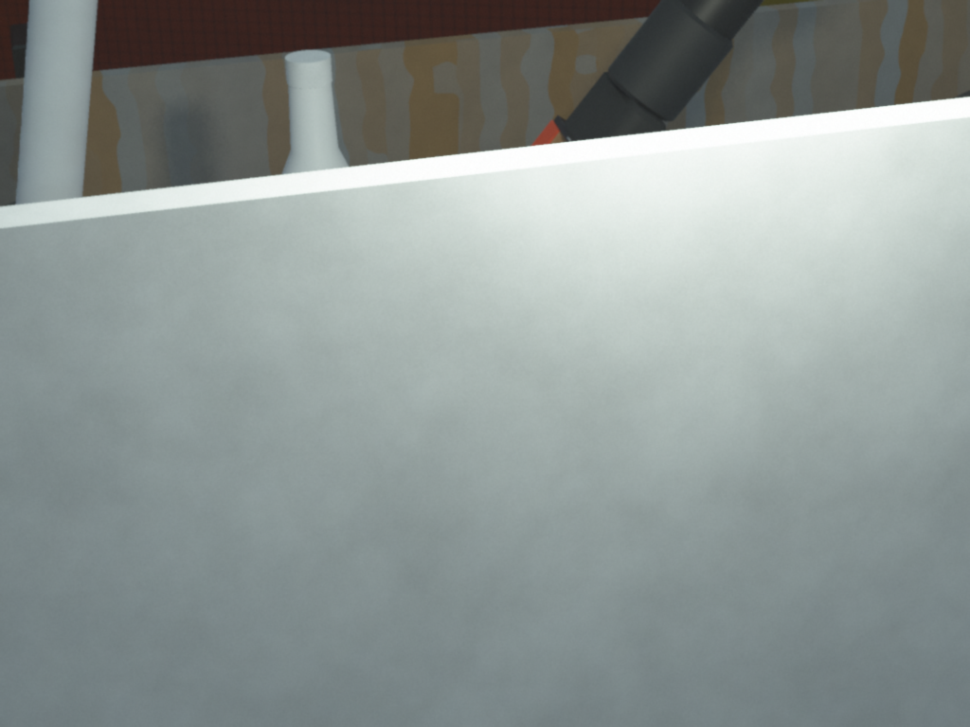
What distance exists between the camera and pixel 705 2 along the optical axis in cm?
117.7

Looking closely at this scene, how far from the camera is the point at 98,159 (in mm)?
1621

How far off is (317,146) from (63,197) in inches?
11.65

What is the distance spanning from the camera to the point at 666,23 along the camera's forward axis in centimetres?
118.5

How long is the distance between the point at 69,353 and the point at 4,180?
3.551 feet

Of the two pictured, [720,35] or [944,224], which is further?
[720,35]

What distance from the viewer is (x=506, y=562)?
663 mm

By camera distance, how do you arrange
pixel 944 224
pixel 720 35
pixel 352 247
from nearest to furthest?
pixel 352 247 < pixel 944 224 < pixel 720 35

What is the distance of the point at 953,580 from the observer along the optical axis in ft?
2.380

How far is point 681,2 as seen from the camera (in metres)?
1.186

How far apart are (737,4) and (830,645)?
58.0cm

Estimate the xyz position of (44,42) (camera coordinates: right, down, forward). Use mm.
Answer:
(-334, -244, 1318)

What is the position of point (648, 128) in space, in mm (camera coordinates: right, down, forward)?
(112, -162, 1195)

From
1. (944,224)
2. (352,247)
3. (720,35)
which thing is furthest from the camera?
(720,35)

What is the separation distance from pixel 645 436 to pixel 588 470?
0.98 inches

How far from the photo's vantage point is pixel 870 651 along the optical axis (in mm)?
730

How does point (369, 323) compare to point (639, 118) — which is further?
point (639, 118)

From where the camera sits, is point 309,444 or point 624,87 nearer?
point 309,444

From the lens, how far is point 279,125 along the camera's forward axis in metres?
1.652

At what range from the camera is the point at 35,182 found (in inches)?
52.99

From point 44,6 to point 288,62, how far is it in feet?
0.920

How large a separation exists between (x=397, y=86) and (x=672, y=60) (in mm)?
528

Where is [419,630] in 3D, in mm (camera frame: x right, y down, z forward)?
(-25, 103, 666)
